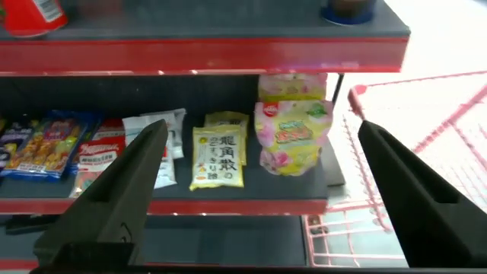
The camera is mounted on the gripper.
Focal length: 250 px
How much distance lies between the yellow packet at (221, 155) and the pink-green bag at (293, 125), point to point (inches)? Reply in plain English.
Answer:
Estimated: 8.2 inches.
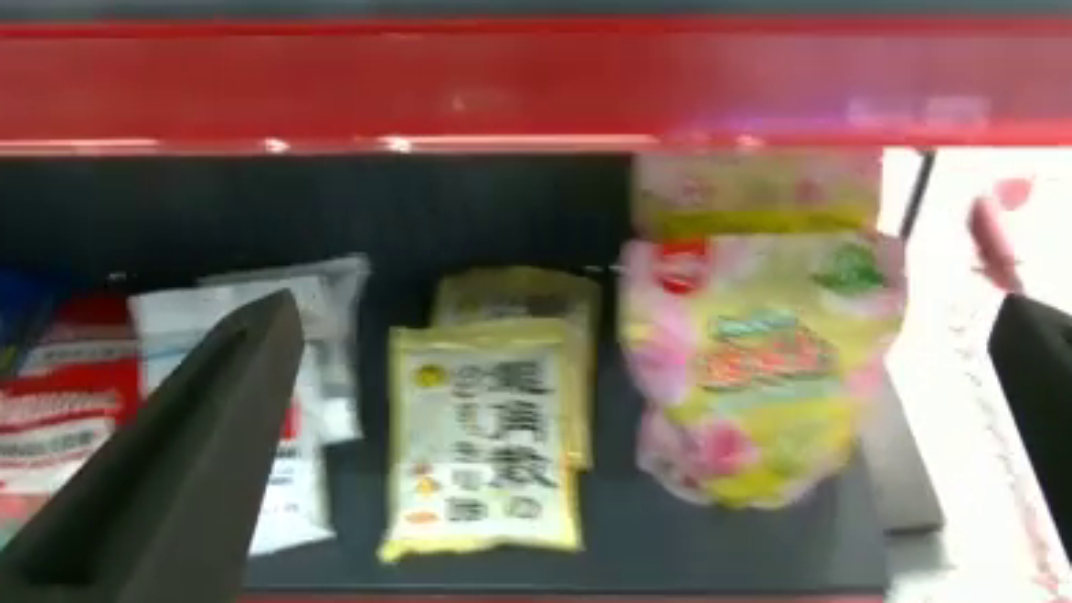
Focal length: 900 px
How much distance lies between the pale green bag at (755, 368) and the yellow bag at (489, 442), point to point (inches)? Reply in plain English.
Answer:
Estimated: 7.7 inches.
